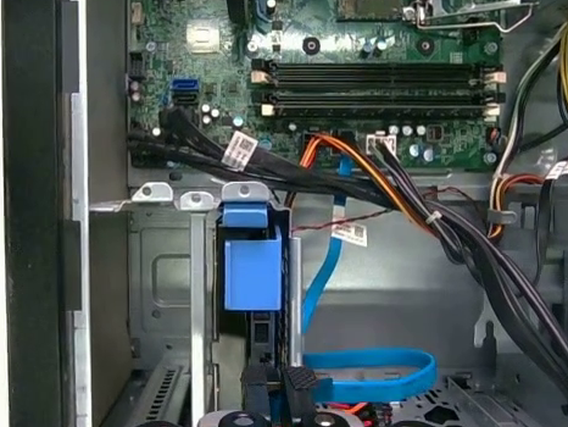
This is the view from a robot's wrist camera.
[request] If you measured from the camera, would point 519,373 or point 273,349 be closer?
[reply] That's point 273,349.
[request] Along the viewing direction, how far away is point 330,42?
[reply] Its depth is about 32.0 centimeters.
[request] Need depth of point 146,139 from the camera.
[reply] Roughly 28.1 centimeters from the viewpoint.
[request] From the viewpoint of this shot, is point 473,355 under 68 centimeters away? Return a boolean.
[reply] true
